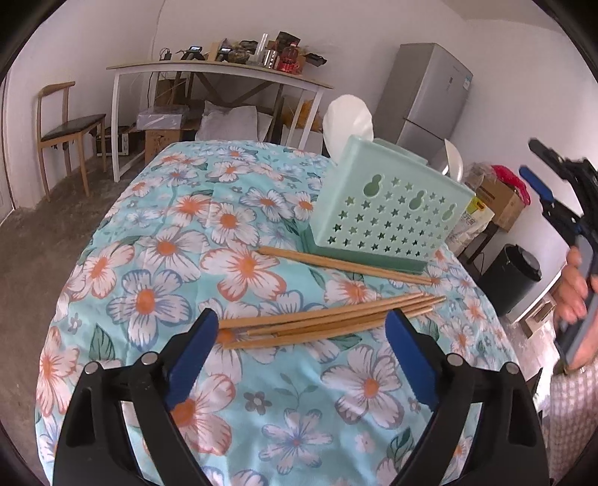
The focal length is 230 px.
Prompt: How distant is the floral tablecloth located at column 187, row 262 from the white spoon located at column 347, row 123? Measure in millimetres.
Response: 189

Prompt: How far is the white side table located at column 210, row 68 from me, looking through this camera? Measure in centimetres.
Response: 77.2

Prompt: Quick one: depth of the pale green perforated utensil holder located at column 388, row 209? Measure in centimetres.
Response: 22.6

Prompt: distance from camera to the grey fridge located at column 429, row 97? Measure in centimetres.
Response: 146.5

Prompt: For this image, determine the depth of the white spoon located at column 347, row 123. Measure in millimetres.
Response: 182

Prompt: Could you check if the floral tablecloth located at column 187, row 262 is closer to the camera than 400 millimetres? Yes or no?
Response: Yes

